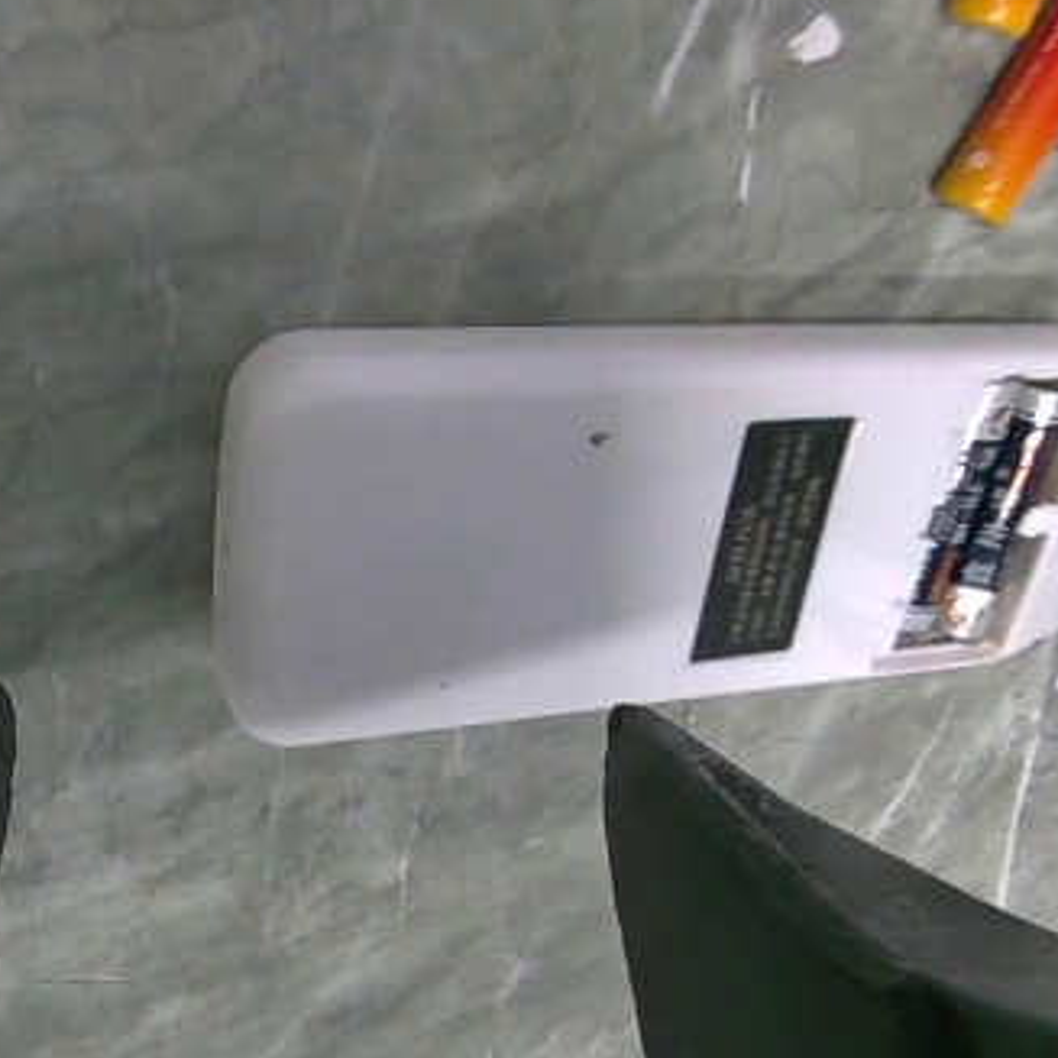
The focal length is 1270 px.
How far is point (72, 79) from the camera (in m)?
0.13
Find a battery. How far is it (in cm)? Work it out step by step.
Location: (991, 422)
Edge pixels: (910, 637), (1006, 380)
Size in pixels = √((1006 - 910)² + (637 - 380)²) = 274 px
True size ≈ 4.2 cm
Distance from the camera = focal length · true size / size in pixels = 1270 · 4.2 / 274 = 19.5 cm
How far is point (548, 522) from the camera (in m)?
0.16
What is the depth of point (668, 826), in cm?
12.2
